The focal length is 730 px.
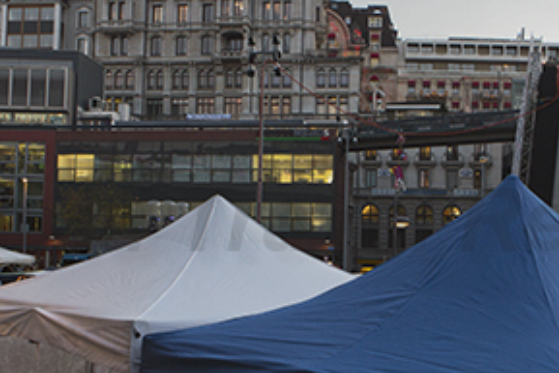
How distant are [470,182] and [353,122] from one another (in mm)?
20159

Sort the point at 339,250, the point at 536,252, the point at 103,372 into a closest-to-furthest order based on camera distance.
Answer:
the point at 536,252
the point at 103,372
the point at 339,250

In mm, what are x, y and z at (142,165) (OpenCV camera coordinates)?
(-11671, -1758, 64892)

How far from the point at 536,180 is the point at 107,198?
46586mm

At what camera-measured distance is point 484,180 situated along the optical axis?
7584cm

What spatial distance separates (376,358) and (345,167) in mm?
56218

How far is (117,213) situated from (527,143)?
44756mm

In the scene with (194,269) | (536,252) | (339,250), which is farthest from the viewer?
(339,250)

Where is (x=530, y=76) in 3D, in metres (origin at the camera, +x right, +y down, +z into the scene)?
(8.16, -3.59, 23.24)

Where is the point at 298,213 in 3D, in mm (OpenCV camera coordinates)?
(1732, 2359, 63023)

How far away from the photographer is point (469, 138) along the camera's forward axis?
1651 inches

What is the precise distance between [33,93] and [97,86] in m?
8.22

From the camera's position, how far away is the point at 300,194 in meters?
63.1

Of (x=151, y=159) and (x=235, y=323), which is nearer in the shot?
(x=235, y=323)

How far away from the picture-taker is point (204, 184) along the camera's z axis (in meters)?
63.8

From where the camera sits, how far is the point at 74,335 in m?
7.47

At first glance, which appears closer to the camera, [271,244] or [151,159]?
[271,244]

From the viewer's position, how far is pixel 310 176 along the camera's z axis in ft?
207

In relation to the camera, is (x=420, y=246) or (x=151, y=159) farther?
(x=151, y=159)

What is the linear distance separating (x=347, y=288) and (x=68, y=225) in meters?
61.3

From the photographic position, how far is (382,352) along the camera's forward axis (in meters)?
4.95

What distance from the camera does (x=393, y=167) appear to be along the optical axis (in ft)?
229

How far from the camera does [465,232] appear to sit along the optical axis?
6014mm
